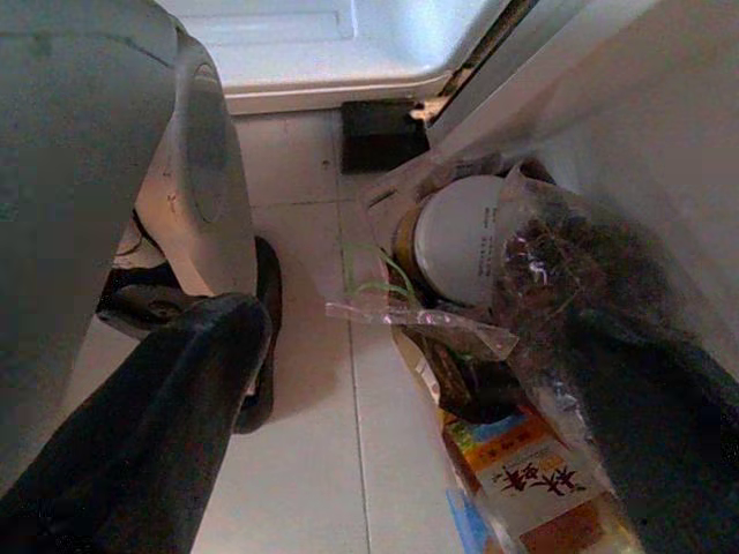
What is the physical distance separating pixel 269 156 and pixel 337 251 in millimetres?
131

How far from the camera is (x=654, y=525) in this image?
0.074m

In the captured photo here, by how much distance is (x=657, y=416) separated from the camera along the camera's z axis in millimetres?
73

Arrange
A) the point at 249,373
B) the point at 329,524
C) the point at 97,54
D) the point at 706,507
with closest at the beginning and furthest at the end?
1. the point at 706,507
2. the point at 249,373
3. the point at 97,54
4. the point at 329,524

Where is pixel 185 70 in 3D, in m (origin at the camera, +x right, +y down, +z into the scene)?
(-0.063, -0.069, 0.158)

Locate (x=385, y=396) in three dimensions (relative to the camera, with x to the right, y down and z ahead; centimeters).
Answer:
(1.6, 13.7, 52.0)

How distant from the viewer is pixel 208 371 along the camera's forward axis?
7.3 cm

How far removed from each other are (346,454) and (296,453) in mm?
56

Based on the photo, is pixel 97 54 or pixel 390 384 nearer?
pixel 97 54

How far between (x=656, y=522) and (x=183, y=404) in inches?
2.96

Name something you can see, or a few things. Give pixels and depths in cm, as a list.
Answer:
- floor (300, 462): 51.2 cm

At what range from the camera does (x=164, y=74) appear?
14.4 cm

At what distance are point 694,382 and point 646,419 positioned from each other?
0.037ft

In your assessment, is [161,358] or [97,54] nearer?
[161,358]

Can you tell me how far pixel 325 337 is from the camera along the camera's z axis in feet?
1.711

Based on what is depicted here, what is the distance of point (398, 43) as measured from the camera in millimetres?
402

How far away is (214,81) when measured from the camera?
7.24 inches

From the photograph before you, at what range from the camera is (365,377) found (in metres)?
0.520
